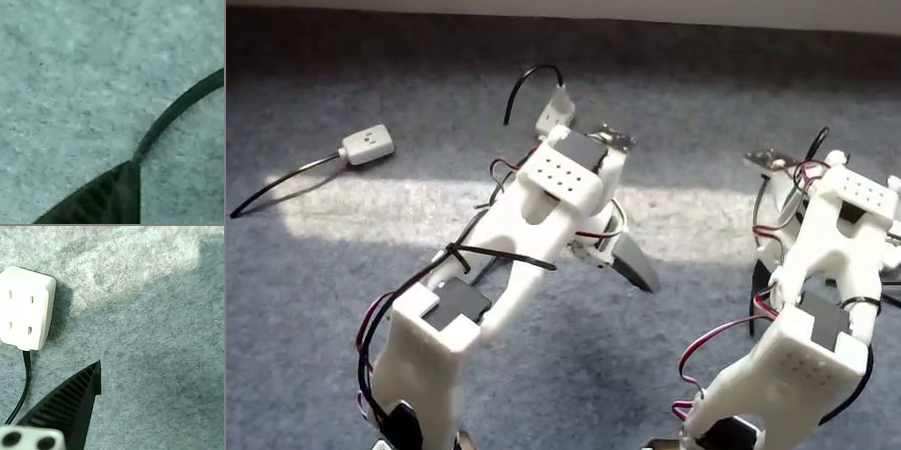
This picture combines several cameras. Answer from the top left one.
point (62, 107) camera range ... 0.157 m
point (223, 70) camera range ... 0.126 m
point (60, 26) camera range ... 0.139 m
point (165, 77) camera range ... 0.137 m
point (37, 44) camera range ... 0.146 m
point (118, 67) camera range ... 0.140 m
